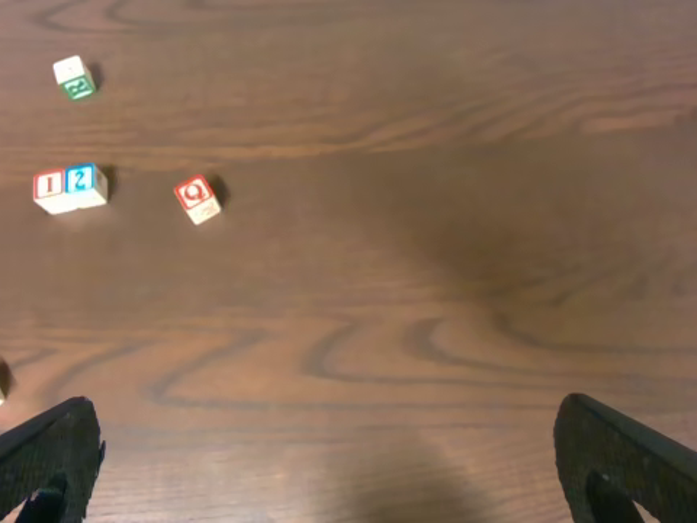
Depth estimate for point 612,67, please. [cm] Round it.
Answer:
53 centimeters
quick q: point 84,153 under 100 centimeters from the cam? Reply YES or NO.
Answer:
YES
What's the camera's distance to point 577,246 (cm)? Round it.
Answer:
45 centimeters
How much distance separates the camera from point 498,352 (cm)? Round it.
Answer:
42 centimeters
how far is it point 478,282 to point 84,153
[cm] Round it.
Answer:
43 centimeters
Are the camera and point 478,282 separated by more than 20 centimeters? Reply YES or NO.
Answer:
YES
